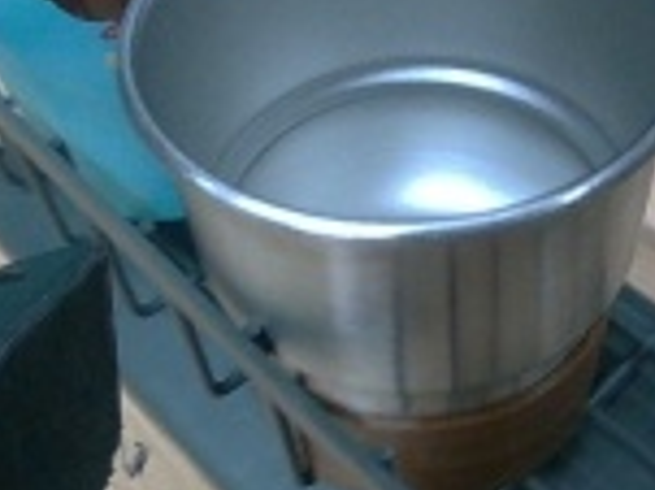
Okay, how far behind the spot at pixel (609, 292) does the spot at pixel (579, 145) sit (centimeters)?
by 2.1 cm
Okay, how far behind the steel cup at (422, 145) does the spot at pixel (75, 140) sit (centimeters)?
by 3.5 cm
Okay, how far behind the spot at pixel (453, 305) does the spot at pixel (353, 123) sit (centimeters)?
by 5.2 cm
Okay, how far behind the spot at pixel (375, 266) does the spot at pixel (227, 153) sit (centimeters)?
by 5.3 cm
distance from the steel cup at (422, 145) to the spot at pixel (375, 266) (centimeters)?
It comes to 5.9 cm.
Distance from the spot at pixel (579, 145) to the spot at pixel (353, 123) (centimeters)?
Somewhere around 3.9 cm.
